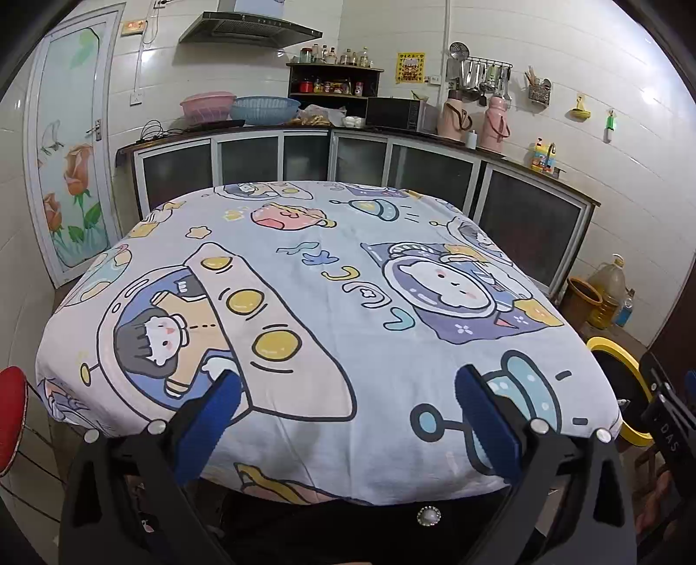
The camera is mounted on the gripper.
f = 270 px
depth at the spot at pixel (559,293) (inches): 46.1
the cartoon space-print cloth @ (331,304) depth (from camera) (inches): 12.1
the spot at pixel (184,239) distance to camera (inches): 15.9
depth reading for the spot at pixel (378,332) (inches): 10.9
lens-to-spot at pixel (397,207) distance (inches): 26.4
